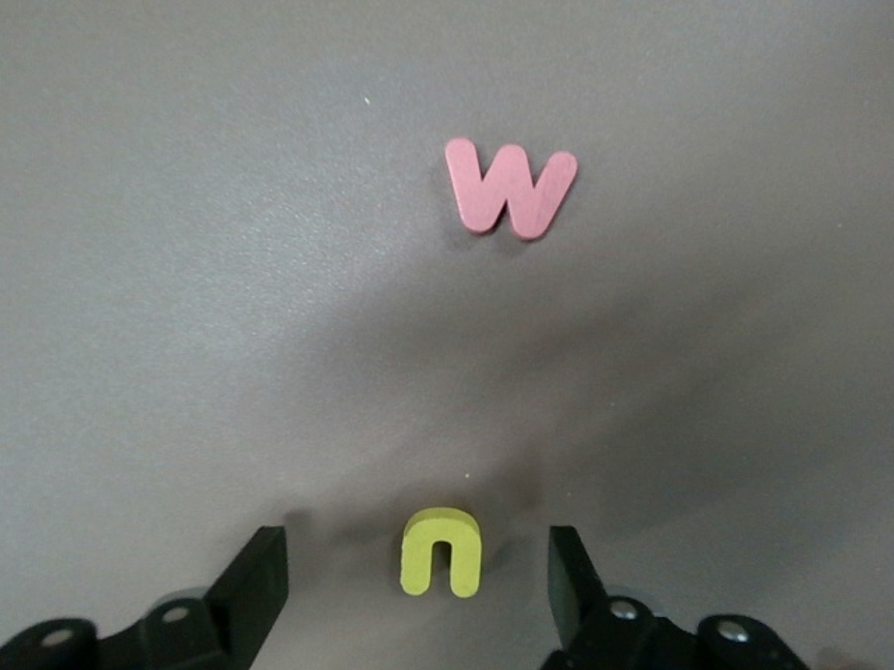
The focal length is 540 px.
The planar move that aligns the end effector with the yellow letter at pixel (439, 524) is 1cm right and 1cm up.
